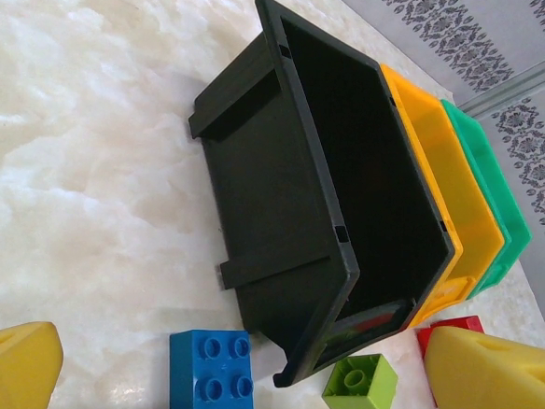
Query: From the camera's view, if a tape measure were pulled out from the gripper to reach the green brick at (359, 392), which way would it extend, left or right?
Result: Right
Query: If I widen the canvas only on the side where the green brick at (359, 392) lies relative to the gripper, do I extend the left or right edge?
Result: Right
